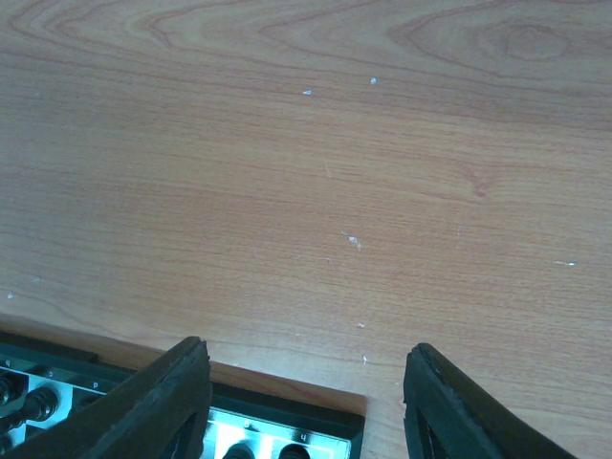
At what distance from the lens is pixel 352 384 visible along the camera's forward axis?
207 millimetres

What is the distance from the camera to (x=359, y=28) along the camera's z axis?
0.195 meters

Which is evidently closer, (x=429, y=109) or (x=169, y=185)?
(x=429, y=109)

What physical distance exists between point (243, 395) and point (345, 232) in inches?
4.28

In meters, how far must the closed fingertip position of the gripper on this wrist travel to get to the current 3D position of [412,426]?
0.028

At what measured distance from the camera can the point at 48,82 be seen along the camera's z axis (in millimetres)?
233

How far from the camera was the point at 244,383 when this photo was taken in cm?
21.9

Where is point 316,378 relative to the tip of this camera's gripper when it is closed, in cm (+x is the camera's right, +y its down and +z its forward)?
(0.5, 5.0, 11.5)

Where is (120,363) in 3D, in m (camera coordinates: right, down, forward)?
(-0.117, 0.085, 0.235)

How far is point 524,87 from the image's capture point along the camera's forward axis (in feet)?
0.596

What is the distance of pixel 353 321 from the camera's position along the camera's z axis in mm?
204

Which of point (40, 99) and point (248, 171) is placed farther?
point (40, 99)

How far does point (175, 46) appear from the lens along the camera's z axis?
0.706 feet

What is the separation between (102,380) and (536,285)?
24.5 cm

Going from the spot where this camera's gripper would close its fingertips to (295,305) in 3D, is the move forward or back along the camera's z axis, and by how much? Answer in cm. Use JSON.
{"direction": "forward", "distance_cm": 11.5}

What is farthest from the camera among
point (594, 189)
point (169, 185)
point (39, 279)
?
point (39, 279)

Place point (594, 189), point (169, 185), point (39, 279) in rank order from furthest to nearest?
point (39, 279) > point (169, 185) > point (594, 189)

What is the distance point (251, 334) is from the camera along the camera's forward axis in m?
0.216

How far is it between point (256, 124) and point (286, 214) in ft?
0.173

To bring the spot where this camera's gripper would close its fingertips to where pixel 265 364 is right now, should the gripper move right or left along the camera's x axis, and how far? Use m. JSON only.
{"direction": "left", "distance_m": 0.025}

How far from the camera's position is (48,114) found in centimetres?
23.4

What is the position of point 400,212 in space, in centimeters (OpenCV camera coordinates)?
(4.9, -0.8, 19.6)

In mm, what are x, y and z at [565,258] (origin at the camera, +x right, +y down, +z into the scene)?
(128, 15, 183)

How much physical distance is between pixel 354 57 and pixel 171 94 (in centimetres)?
10.7

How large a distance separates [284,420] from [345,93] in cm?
17.7

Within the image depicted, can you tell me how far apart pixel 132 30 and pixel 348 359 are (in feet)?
0.749
